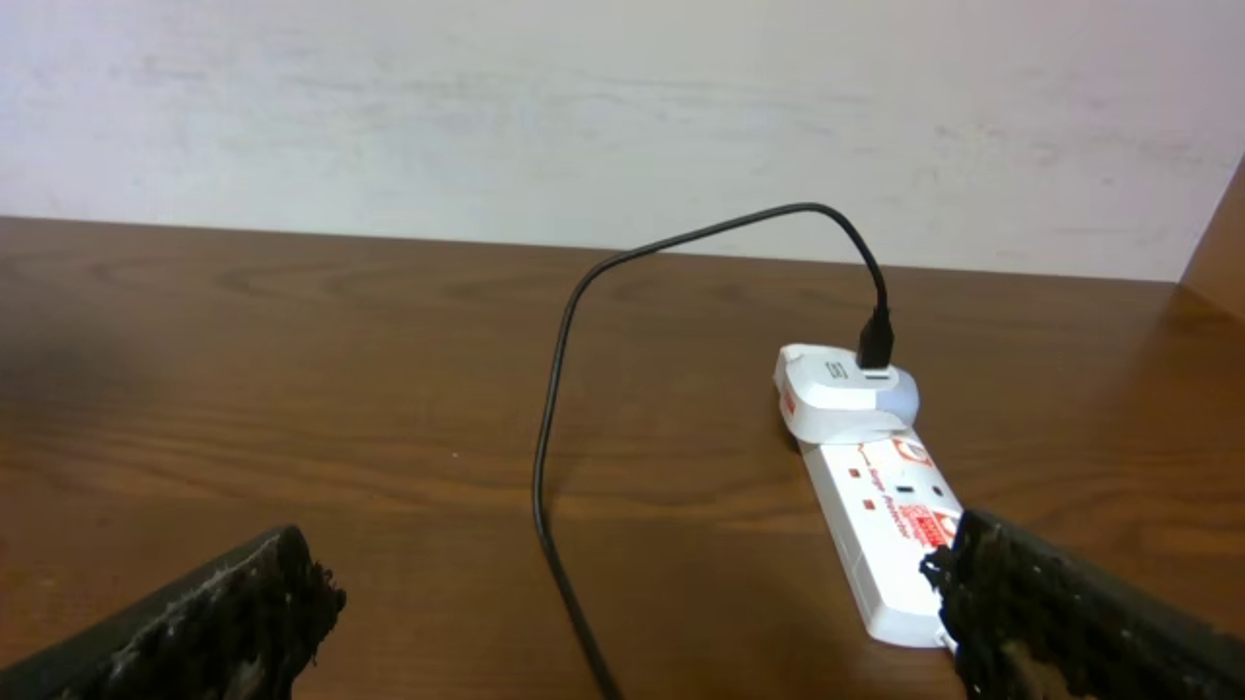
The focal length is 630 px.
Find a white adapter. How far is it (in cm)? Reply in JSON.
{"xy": [891, 508], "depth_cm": 29.9}
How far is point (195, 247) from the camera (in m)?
0.567
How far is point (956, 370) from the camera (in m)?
0.449
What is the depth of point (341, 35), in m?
0.527
